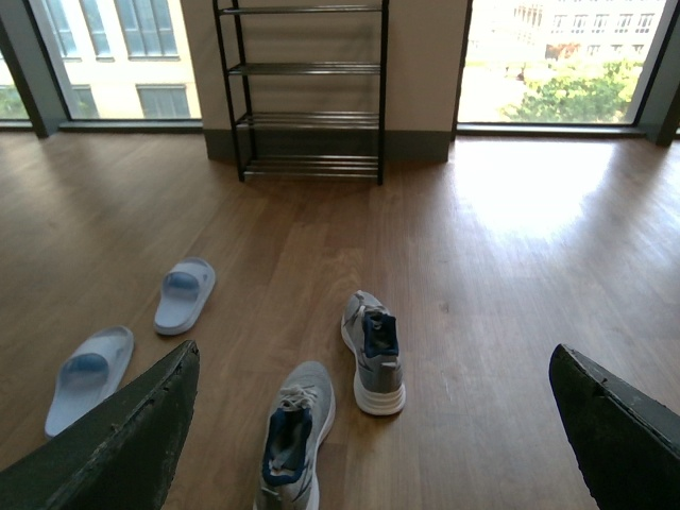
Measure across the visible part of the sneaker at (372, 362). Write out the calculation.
True span ≈ 22.2 cm
Endpoints: (363, 293), (380, 415)
Span in the image = √((380 - 363)² + (415 - 293)²) = 123 px
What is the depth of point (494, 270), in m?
1.00
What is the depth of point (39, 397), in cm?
72.8
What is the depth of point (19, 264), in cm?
104.1
